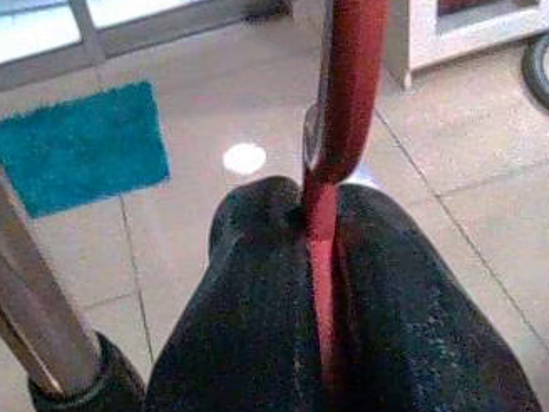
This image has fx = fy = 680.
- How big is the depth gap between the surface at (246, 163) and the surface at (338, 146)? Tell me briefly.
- Around 1128 millimetres deeper.
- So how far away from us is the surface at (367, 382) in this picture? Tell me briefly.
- Depth: 65 millimetres.
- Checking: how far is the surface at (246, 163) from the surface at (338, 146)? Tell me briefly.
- Looks like 1132 millimetres.
